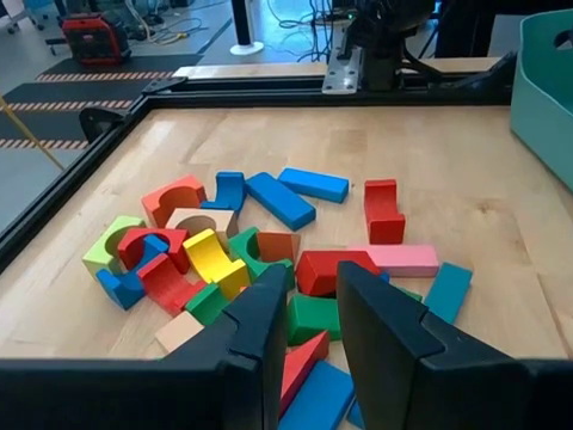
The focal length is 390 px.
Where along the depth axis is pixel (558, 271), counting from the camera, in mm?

319

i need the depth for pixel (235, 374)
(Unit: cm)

4.7

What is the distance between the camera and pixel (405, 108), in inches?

22.0

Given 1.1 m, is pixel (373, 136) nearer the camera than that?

Yes.

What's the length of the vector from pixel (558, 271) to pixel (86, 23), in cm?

407.4

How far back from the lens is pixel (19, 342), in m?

0.310

